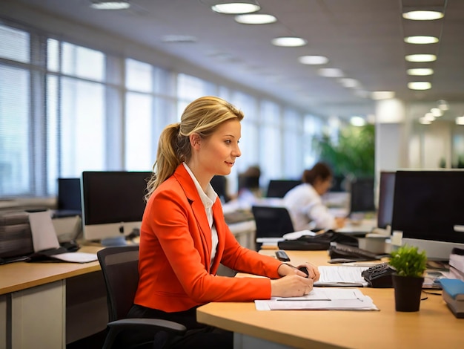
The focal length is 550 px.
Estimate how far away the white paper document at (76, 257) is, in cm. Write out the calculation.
Opposite edges: (50, 257), (97, 257)
Real span parallel to the image plane ≈ 28.7 cm
Span in the image = 97 - 50 = 47 px
Distance = focal length × real span / span in the image = 550 × 28.7 / 47 = 335.9 cm
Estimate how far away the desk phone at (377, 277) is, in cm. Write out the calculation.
Opposite edges: (362, 271), (394, 271)
Real span parallel to the image plane ≈ 13.0 cm
Span in the image = 394 - 362 = 32 px
Distance = focal length × real span / span in the image = 550 × 13.0 / 32 = 223.4 cm
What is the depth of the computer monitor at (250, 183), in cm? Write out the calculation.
Opposite edges: (238, 182), (259, 182)
Real span parallel to the image plane ≈ 30.6 cm
Span in the image = 259 - 238 = 21 px
Distance = focal length × real span / span in the image = 550 × 30.6 / 21 = 801.4 cm
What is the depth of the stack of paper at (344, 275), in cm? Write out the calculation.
Opposite edges: (314, 283), (368, 284)
Real span parallel to the image plane ≈ 24.1 cm
Span in the image = √((368 - 314)² + (284 - 283)²) = 54 px
Distance = focal length × real span / span in the image = 550 × 24.1 / 54 = 245.5 cm
